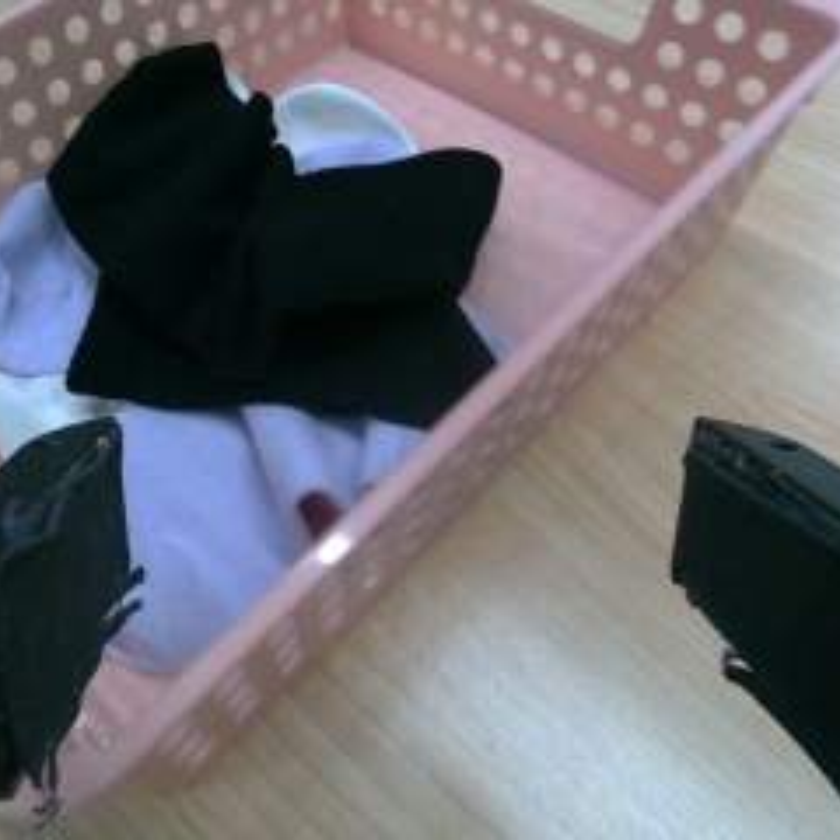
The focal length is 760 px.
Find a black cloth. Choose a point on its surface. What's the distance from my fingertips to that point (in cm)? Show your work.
Where the fingertips would meet: pixel (394, 463), depth ≈ 11.2 cm
Black cloth: pixel (281, 274), depth ≈ 23.7 cm
Forward = object depth − fingertip depth = 23.7 − 11.2 = 12.5 cm
Right of the fingertips ≈ -2.5 cm
Down from the fingertips ≈ -5.1 cm
Straight-line distance = √(forward² + right² + down²) = √(12.5² + (-2.5)² + (-5.1)²) = 13.7 cm
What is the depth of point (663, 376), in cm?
25.4
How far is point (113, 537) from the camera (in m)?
0.09
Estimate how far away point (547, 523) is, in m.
0.23
